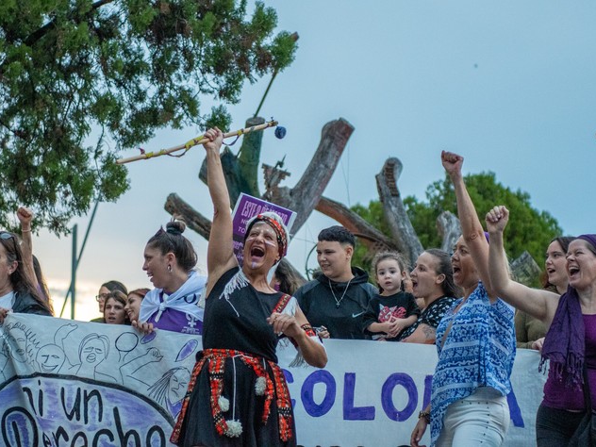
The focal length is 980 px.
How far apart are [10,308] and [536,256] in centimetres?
3629

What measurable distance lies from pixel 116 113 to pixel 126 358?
21.9 feet

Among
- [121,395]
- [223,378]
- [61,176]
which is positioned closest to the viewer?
[223,378]

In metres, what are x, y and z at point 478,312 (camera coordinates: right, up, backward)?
(1.01, -0.50, -5.49)

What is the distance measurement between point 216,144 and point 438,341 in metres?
1.76

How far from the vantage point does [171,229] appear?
6697 millimetres

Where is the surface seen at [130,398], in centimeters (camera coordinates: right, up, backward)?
(-108, -113, -632)

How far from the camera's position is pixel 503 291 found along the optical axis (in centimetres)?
530

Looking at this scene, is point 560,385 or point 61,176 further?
point 61,176

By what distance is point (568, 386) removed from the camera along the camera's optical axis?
517 cm

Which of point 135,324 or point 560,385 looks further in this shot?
point 135,324

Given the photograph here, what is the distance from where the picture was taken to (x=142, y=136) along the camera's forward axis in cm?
1284

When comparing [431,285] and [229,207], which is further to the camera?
[431,285]

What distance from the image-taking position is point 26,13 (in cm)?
1146

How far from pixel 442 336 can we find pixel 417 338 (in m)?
0.94

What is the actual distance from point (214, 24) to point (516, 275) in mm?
6483

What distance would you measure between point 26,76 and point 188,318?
21.7 ft

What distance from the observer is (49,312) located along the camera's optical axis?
21.3 feet

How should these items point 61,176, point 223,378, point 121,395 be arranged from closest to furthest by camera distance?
point 223,378 → point 121,395 → point 61,176

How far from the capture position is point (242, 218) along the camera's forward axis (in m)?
7.18

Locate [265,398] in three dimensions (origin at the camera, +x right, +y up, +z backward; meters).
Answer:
(-0.17, -0.90, -5.03)

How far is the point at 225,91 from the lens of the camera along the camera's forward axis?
42.8ft

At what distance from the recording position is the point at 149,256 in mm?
6435
